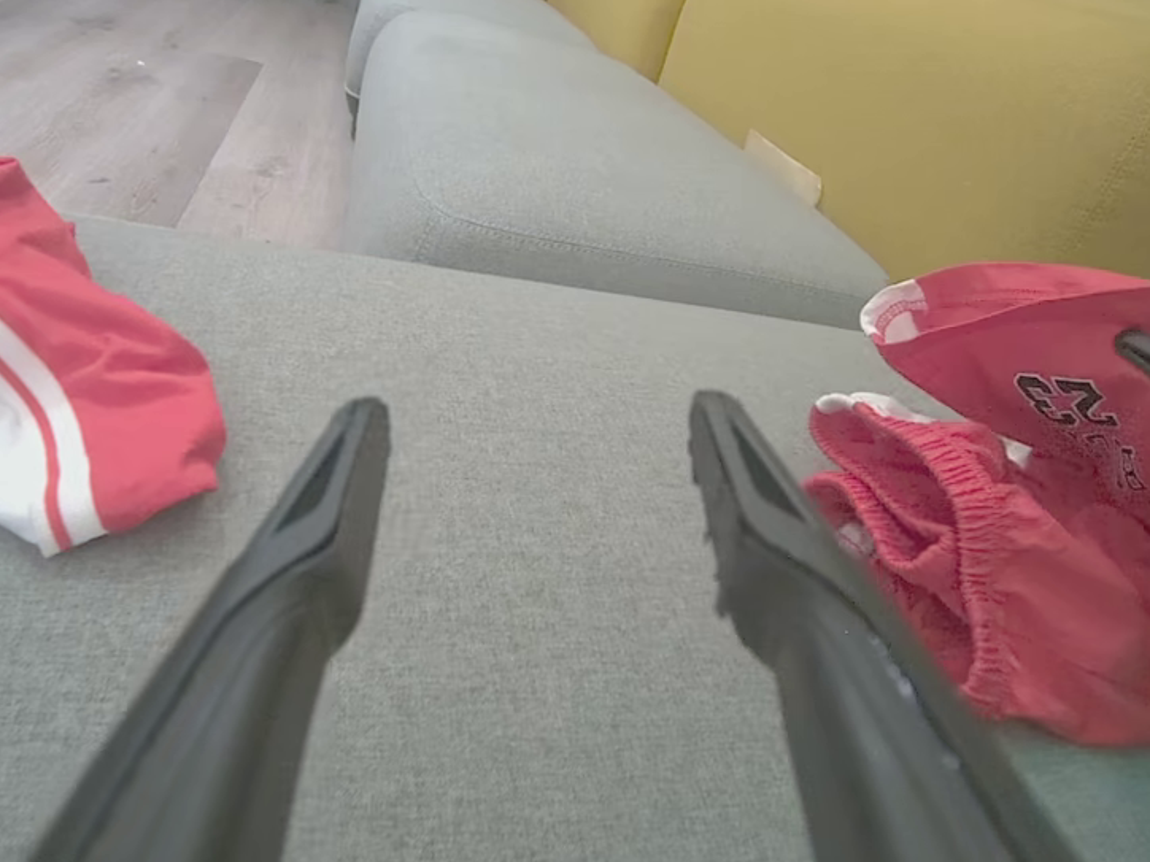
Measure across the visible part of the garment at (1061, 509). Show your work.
Real size ≈ 15.6 cm
Edges: (1051, 729), (1073, 267)
Size in the image = √((1073 − 1051)² + (729 − 267)²) = 463 px
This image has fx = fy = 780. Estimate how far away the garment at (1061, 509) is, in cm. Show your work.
Distance from the camera = focal length × real size ÷ size in the image = 780 × 15.6 ÷ 463 = 26.3 cm
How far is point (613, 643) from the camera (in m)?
0.248
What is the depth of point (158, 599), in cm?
22.0
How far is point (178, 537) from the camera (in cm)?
23.9
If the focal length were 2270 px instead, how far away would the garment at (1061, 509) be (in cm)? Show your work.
Distance from the camera = focal length × real size ÷ size in the image = 2270 × 15.6 ÷ 463 = 76.5 cm
